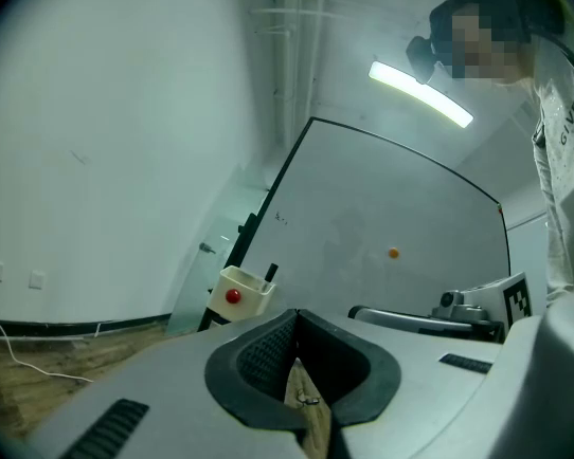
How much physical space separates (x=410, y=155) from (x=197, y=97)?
69.55 inches

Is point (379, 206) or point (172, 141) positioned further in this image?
point (172, 141)

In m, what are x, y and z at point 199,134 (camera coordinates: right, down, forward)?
(-0.890, -0.960, 1.386)

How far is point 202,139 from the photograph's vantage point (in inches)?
57.19

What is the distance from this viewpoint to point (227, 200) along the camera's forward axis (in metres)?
2.253

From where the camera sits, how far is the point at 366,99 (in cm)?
196.5

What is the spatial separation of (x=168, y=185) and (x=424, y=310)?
1.902m

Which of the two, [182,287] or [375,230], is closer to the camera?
[375,230]

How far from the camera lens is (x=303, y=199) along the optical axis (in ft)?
1.777

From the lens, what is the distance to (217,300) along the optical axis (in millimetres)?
341

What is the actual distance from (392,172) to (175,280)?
2.228 meters

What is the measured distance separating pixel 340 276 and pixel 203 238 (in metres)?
1.979

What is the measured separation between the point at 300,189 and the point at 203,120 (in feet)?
5.057

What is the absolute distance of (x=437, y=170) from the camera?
0.606m

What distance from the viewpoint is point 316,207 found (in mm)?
529

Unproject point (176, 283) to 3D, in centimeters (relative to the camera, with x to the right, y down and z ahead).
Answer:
(-133.5, 64.5, 166.1)

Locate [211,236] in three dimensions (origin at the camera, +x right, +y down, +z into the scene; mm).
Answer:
(-1053, 92, 2118)

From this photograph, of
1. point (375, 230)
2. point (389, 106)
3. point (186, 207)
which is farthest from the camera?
point (389, 106)

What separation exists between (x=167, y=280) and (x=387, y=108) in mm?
3873

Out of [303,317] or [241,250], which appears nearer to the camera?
[303,317]

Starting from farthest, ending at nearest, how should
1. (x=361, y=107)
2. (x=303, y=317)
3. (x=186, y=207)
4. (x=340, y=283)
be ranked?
(x=361, y=107) → (x=186, y=207) → (x=340, y=283) → (x=303, y=317)

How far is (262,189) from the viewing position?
10.213 feet

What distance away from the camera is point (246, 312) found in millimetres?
330
